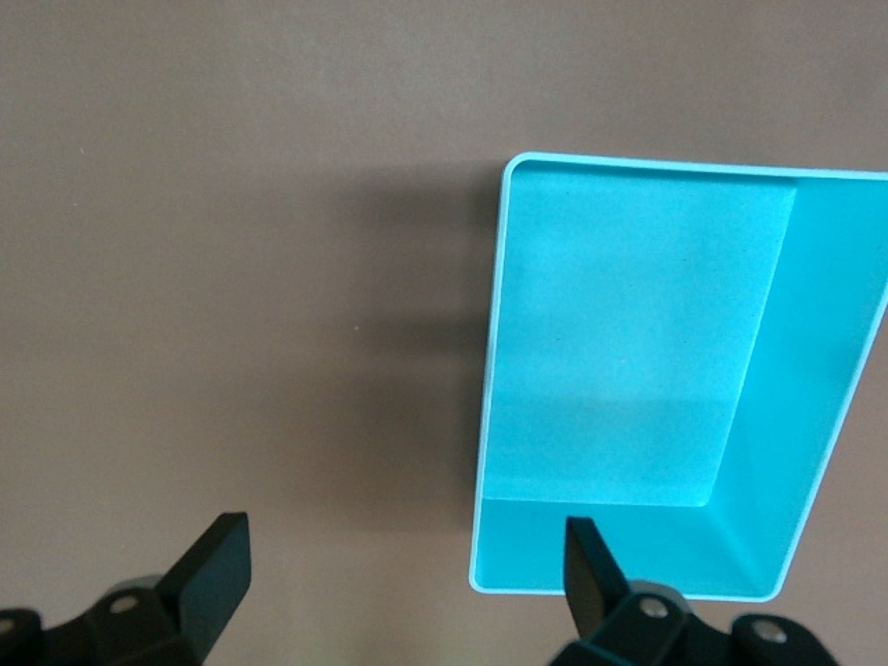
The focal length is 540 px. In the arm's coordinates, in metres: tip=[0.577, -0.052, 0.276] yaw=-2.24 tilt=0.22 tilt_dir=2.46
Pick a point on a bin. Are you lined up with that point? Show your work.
Bin: at (817, 415)
Where the gripper would land: (430, 294)
Gap right in the picture ≈ 0.269 m
Gap up in the picture ≈ -0.066 m
Picture right, in the arm's axes = (cos(yaw), sin(yaw)) = (cos(-2.24), sin(-2.24)) = (-0.620, -0.784)
Picture up, in the arm's axes = (-sin(yaw), cos(yaw)) = (0.784, -0.620)
Move = gap right × picture right + gap up × picture up = 0.269 × (-0.620, -0.784) + (-0.066) × (0.784, -0.620) = (-0.219, -0.170) m
New position = tip + move = (0.577, -0.052) + (-0.219, -0.170) = (0.358, -0.222) m
Distance to move = √((-0.219)² + (-0.170)²) = 0.277 m
Lined up (within 0.02 m)? 0.277 ≥ 0.02, so no
